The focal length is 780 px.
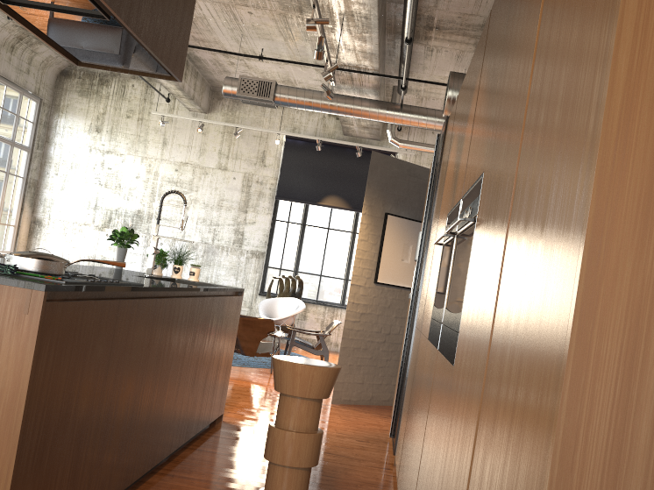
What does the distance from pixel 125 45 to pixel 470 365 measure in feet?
8.92

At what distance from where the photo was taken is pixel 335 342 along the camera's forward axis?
659 inches

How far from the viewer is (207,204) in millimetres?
17111

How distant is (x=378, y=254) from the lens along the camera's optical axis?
968cm

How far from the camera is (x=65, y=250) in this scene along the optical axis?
17.3 m

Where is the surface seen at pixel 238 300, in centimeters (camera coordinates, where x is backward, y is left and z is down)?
(-718, 81, 51)

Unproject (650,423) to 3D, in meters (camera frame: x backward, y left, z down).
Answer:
(-1.29, -0.55, 0.30)

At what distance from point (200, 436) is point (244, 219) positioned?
10.7 meters

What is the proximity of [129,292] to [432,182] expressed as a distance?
392cm

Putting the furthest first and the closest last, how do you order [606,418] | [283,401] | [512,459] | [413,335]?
[413,335] > [283,401] > [512,459] > [606,418]

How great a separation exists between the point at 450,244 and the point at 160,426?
7.52 feet

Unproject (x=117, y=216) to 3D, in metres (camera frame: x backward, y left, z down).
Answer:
(-17.23, 4.54, -0.63)

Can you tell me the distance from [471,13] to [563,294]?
31.2 feet

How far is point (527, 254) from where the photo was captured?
1.84 metres

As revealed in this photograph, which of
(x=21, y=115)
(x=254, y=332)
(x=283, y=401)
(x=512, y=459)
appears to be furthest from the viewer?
(x=21, y=115)

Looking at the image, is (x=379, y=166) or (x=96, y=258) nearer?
(x=379, y=166)

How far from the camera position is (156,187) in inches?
678

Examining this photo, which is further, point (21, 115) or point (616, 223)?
point (21, 115)

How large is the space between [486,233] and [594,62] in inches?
50.3

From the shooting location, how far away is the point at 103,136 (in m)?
17.4

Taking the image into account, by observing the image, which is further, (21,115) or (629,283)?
(21,115)

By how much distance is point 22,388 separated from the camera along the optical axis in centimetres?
307

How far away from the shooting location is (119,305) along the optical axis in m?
3.97
